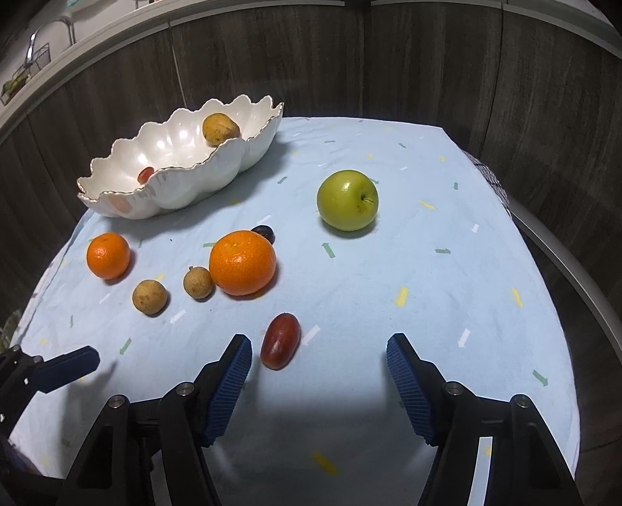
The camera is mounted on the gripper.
[request] Please give distance of the spot at pixel [365, 92] from the spot at pixel [251, 115]. In cm, please.
[reply] 39.4 centimeters
[request] Measure the straight-line distance from the spot at pixel [473, 303] to the spot at pixel [406, 351]. In cm, please.
[reply] 8.5 centimeters
[request] Measure the spot at pixel [490, 382] to the spot at pixel [308, 184], straight line. In cm, please.
[reply] 23.7 centimeters
[request] is the spot at pixel [365, 92] nearer to camera compared to the spot at pixel [473, 303]
True or false?
[reply] False
[request] Which is farther from the spot the photo was taken from, the spot at pixel [500, 327] or the spot at pixel [251, 115]?
[reply] The spot at pixel [251, 115]
[request] Looking at this photo, what's the depth of the spot at pixel [308, 184]? In cm, please.
[reply] 26.0 centimeters
